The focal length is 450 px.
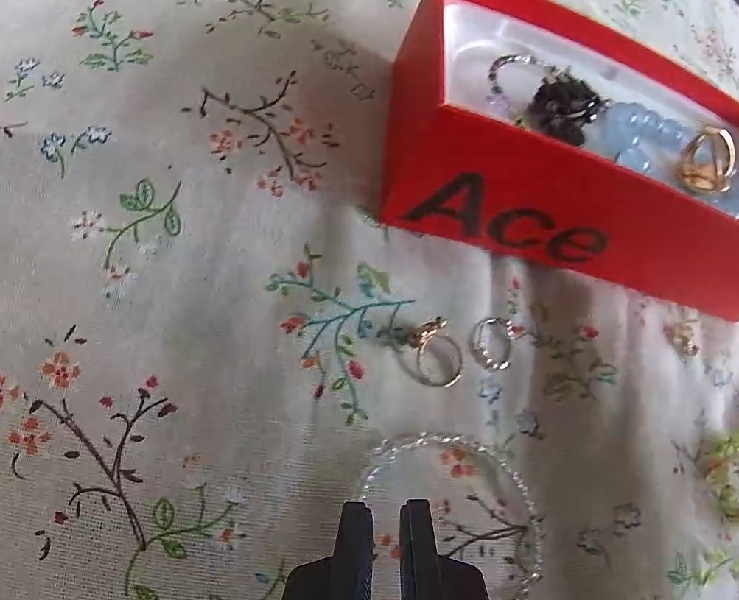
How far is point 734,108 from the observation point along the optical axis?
211 millimetres

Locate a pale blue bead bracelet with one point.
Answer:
[650,139]

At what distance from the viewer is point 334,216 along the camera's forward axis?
7.06 inches

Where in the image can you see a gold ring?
(706, 160)

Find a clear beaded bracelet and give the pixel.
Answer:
(451, 515)

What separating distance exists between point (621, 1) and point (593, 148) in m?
0.312

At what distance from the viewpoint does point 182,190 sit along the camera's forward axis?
0.538ft

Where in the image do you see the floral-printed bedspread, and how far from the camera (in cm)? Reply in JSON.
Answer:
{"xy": [97, 242], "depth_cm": 14.9}

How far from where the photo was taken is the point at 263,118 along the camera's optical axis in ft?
0.607

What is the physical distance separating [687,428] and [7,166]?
0.265 m

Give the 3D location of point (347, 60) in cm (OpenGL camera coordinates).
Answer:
(-1.0, 10.2, -21.4)

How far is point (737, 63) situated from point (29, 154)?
0.554 meters

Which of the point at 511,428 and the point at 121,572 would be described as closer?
the point at 121,572

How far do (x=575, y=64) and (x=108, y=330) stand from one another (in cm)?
20.5

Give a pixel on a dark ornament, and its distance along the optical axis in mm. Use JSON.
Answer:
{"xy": [561, 106], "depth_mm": 169}

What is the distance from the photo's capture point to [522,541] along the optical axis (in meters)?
0.150

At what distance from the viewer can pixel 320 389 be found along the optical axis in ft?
0.502

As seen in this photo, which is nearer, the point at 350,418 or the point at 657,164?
the point at 350,418

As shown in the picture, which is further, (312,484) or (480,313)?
(480,313)

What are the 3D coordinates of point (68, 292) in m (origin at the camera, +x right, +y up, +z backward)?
(-0.087, 0.004, -0.140)

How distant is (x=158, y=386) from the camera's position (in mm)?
139

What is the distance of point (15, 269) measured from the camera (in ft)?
0.447
